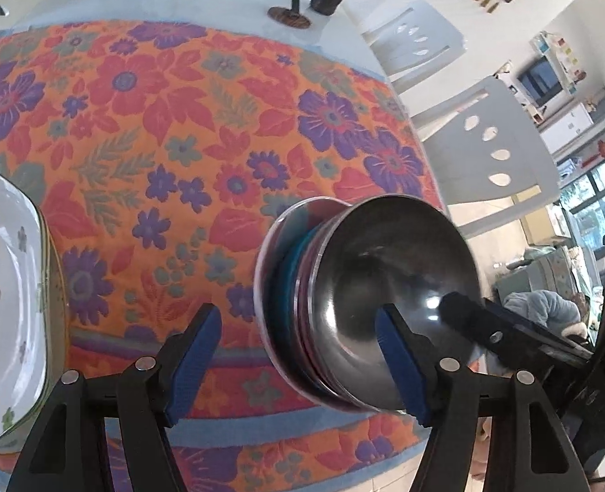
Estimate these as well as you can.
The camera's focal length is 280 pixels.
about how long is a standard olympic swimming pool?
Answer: an olympic swimming pool is 50 metres long.
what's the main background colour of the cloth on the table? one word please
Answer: orange
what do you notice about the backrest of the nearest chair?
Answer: it has a few rounded holes cut through it.
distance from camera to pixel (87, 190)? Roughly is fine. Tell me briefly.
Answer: Close to 169 mm.
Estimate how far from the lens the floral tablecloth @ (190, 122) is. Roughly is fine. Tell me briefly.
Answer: Approximately 231 mm.
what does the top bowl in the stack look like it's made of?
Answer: shiny metal
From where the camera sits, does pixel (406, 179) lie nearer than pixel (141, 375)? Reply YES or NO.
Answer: NO
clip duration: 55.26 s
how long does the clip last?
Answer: 55.26 s
